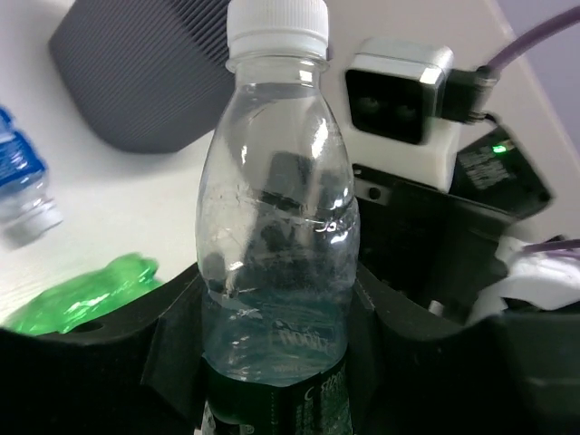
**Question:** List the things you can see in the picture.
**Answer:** A clear bottle with a white cap, black gripper fingers, a blue bottle, a bright green object, a dark grey ribbed object, black and white equipment, purple cables and a pale surface.

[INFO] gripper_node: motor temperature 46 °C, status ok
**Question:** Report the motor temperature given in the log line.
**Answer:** 46 °C

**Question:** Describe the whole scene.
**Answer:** A clear plastic bottle with a white cap is held upright between black gripper fingers in the foreground. Behind it, a blue item and a bright green item lie on a pale surface near a dark grey ribbed object. Blurry black and white equipment with purple cables is on the right.

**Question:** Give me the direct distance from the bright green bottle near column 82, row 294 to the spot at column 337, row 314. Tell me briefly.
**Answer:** About 29.5 cm apart.

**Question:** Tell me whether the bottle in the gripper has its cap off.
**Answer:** No, a white cap is on the bottle.

